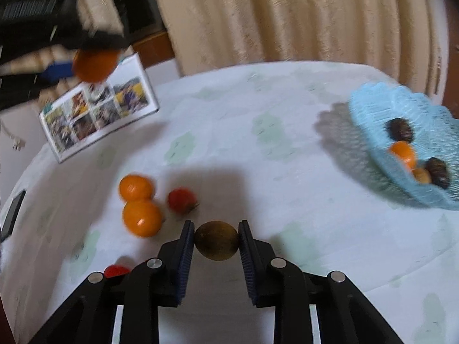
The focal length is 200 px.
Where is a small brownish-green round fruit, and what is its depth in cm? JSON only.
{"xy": [216, 240], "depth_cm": 10.8}
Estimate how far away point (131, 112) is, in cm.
38.8
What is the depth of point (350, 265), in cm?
11.1
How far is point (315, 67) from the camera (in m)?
0.374
